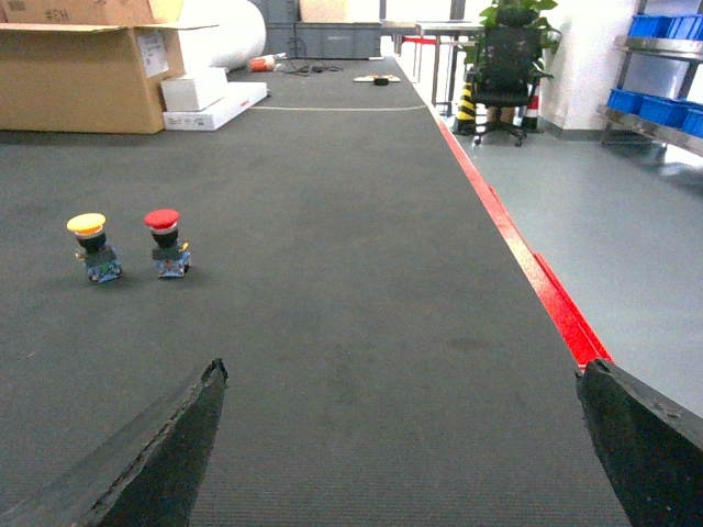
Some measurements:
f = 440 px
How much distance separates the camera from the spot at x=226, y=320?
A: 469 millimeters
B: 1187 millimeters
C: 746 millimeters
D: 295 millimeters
A: 469 millimeters
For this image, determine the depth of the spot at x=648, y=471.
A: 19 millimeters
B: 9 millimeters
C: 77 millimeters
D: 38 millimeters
C: 77 millimeters
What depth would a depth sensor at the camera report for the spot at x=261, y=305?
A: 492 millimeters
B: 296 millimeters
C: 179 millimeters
A: 492 millimeters
